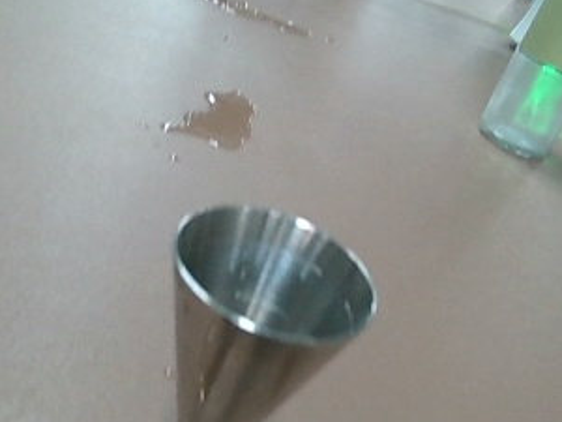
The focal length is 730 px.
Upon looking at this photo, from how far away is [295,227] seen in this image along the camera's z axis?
0.18 metres

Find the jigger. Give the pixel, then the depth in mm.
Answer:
[227,413], 168 mm

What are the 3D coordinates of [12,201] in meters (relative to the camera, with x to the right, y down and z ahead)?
(-0.134, -0.004, 0.359)

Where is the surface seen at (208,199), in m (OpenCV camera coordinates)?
(-0.042, -0.006, 0.424)

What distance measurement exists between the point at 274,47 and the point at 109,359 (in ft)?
1.61

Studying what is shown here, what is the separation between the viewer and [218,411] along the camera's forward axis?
6.63 inches

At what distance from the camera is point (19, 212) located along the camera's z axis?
352 millimetres

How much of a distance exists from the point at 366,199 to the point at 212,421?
13.22 inches

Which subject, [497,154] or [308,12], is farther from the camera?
[308,12]

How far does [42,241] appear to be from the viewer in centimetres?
33.9

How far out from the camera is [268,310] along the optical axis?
182mm

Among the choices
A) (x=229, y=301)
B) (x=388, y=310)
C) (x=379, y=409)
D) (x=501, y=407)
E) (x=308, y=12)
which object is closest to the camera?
(x=229, y=301)

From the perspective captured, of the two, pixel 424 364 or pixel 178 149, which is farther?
pixel 178 149

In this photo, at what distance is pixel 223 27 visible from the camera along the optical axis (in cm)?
72.9

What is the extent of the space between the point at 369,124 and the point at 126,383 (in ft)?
1.30

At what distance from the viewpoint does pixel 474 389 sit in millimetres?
353

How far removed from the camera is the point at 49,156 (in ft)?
1.33

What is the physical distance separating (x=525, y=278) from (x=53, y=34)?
15.32 inches
